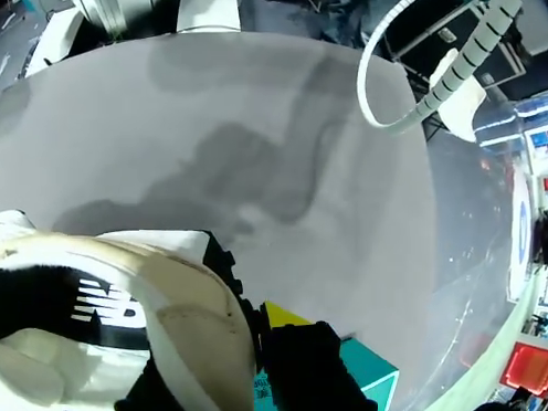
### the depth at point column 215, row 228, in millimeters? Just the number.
338

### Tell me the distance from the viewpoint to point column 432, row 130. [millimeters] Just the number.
1655

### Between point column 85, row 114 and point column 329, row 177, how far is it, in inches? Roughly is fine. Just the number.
18

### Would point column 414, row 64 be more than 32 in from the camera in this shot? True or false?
true

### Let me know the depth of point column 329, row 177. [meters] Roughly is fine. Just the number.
0.40

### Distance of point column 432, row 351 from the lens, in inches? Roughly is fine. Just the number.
62

